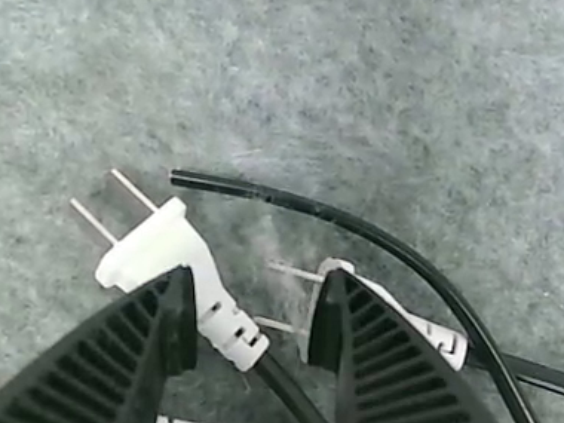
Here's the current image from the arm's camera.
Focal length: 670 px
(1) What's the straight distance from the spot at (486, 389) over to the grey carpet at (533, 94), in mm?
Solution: 81 millimeters
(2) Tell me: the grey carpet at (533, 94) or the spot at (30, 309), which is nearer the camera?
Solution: the spot at (30, 309)
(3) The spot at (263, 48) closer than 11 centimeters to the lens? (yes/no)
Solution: no
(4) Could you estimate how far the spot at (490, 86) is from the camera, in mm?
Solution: 189 millimeters
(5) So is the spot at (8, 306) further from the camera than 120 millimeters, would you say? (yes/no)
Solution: yes
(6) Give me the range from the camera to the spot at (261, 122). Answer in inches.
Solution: 6.7 inches
